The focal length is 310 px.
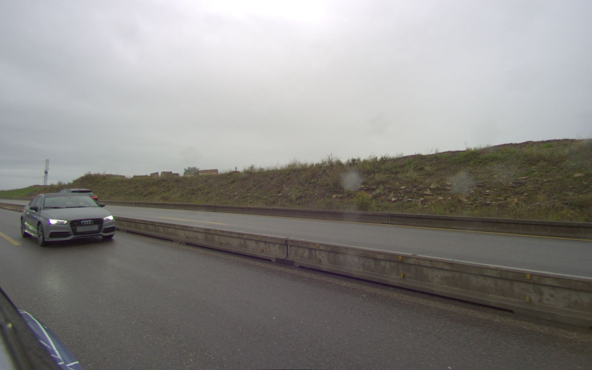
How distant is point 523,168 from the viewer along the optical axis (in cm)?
1779

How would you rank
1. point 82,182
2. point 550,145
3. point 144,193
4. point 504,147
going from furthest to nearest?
point 82,182, point 144,193, point 504,147, point 550,145

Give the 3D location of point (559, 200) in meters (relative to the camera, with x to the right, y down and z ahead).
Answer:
(11.68, 0.70, 13.39)

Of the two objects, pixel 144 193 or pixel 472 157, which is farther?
pixel 144 193

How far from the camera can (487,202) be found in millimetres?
16318

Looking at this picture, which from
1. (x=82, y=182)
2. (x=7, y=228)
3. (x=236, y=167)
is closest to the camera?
(x=7, y=228)

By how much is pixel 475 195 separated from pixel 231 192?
22193 millimetres

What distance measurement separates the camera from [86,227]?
9.05m

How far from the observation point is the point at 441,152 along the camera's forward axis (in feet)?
75.1

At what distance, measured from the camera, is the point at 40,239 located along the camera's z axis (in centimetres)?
848

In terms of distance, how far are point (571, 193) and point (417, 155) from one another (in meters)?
9.99

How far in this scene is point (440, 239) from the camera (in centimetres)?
866

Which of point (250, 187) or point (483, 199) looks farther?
point (250, 187)

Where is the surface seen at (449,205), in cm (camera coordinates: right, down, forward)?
(870, 117, 1698)

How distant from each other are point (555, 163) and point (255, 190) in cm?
2281

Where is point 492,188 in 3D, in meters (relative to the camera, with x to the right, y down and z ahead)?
(11.33, 0.23, 17.33)

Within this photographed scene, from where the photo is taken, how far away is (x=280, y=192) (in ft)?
91.5

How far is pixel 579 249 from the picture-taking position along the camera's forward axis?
7.19 m

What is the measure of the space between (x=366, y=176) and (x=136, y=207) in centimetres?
1998

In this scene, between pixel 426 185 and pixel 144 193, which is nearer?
pixel 426 185

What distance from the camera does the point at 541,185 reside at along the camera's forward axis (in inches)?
620

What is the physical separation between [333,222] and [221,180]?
26.1 meters

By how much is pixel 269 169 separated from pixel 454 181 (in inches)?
743
